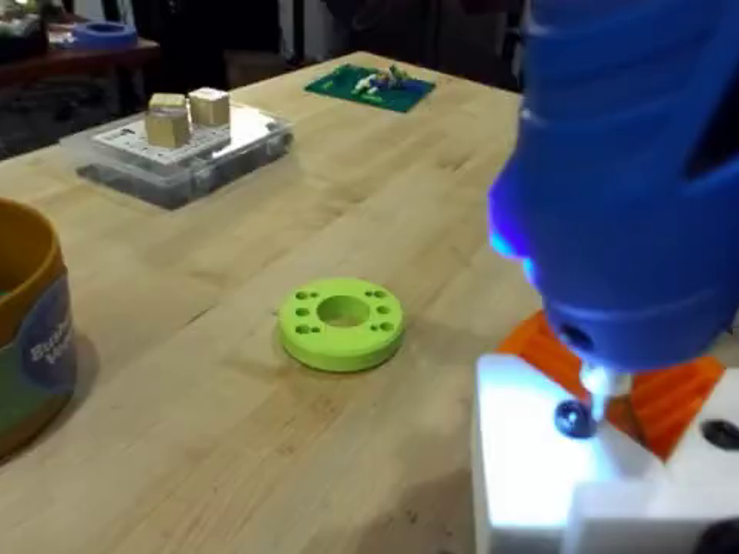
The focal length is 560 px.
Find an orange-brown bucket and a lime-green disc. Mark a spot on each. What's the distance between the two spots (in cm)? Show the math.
Orange-brown bucket: pixel (0, 347), depth ≈ 26.9 cm
Lime-green disc: pixel (341, 320), depth ≈ 41.8 cm
Gap in the image plane ≈ 13.4 cm
Depth gap = 41.8 - 26.9 = 14.9 cm
Distance = √(gap in the image plane² + depth gap²) = √(13.4² + 14.9²) = 20.0 cm
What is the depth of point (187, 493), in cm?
29.7
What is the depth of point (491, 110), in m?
0.89
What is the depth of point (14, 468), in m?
0.29
